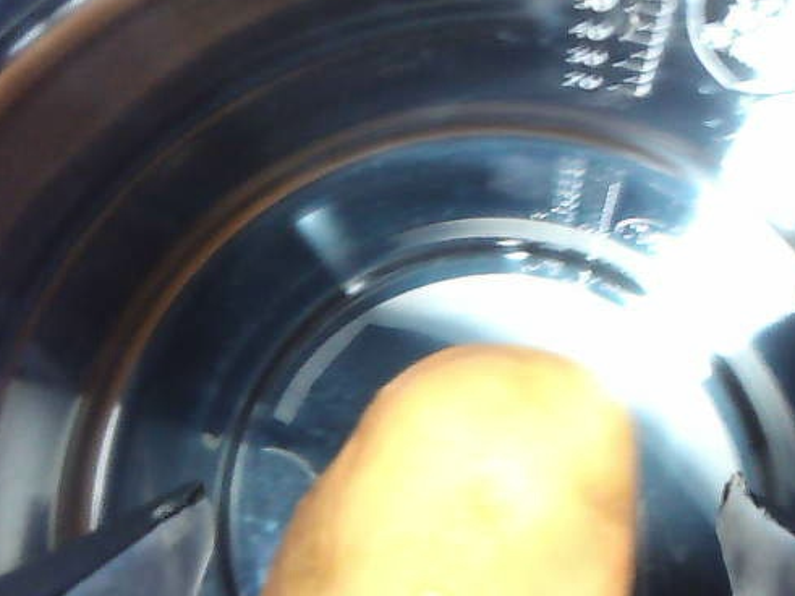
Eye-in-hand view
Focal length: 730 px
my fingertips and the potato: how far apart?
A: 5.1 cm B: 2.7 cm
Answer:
B
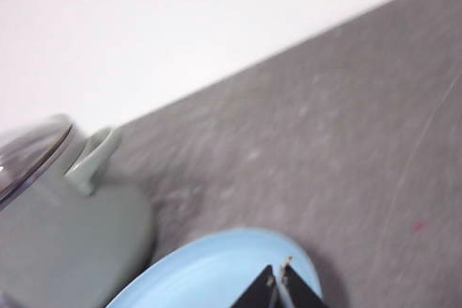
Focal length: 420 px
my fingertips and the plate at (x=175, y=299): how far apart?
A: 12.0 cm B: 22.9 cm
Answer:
B
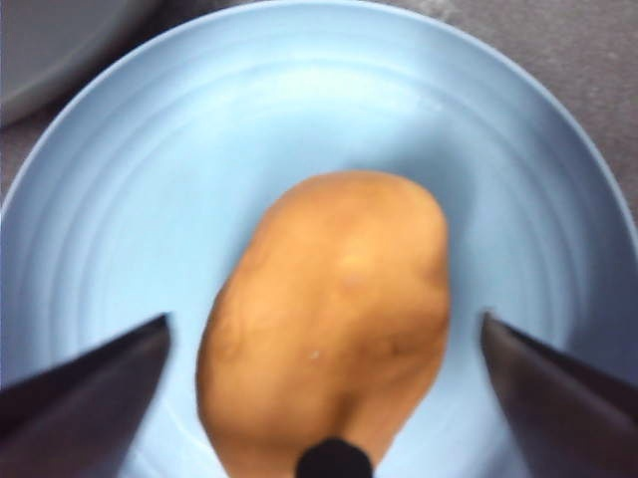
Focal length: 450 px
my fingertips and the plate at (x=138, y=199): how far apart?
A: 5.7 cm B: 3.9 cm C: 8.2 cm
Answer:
C
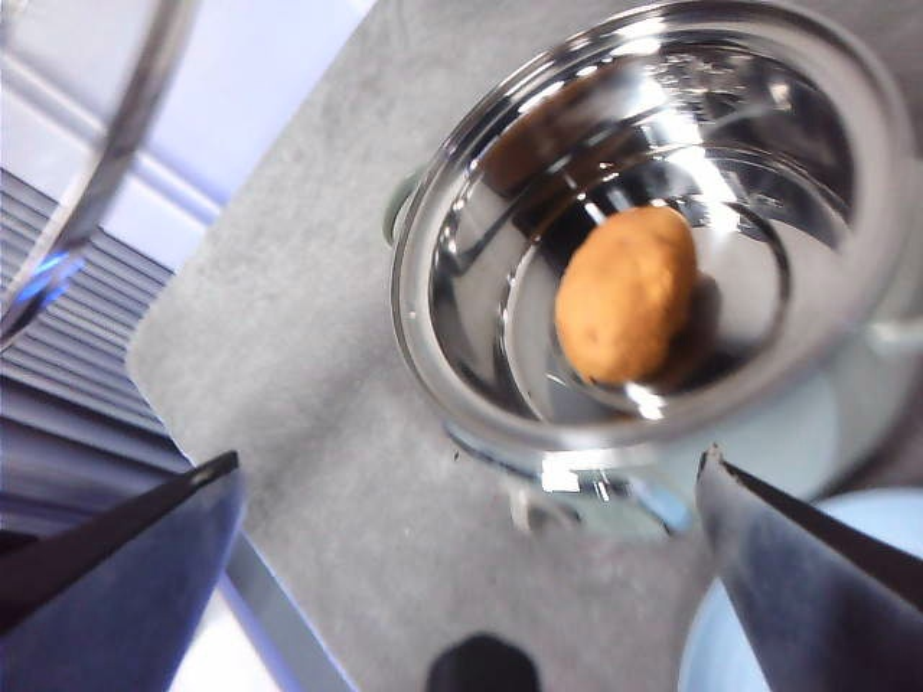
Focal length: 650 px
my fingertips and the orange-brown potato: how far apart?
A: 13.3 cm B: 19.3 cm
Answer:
B
